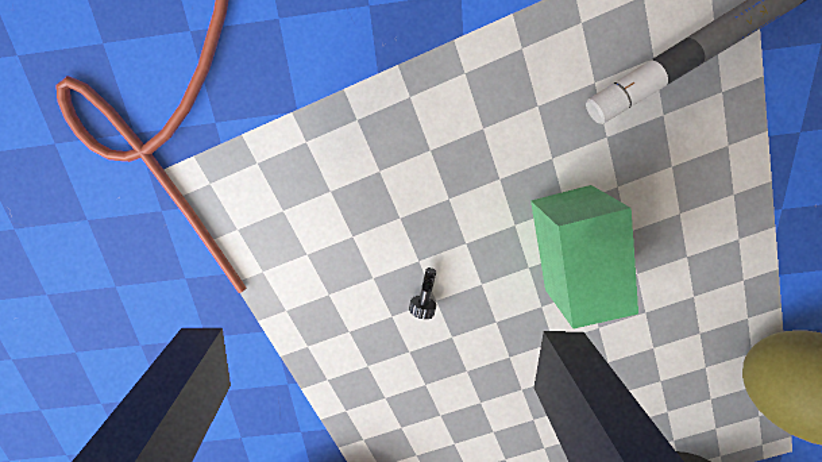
Robot self-check: advance 96 millimetres in gripper direction; still short of the ball? Yes or no? -> No
the move, not forward, that aims the claw at the ball? In mm, please. Count right and up as positive. -> (202, -54)
What is the depth gap between the gripper fingertips and the marker, along the approach direction only? In mm, please. -> 69
How far is the block from where the picture was taken? In mm, please. -> 174
how far should the hand go to the side and up or down to be in front of the block
In mm, please. Positive means right and up. -> (90, 16)
What's the sideways correction so the jaws line up with the marker? In mm, please. Count right as positive. -> 133
The bolt: how far in front of the fingers, along the direction the hand points? In mm, please. -> 75
Project the fingertip-to-point x=259, y=160 vector onto the approach axis: how long is it? In mm, please. -> 83
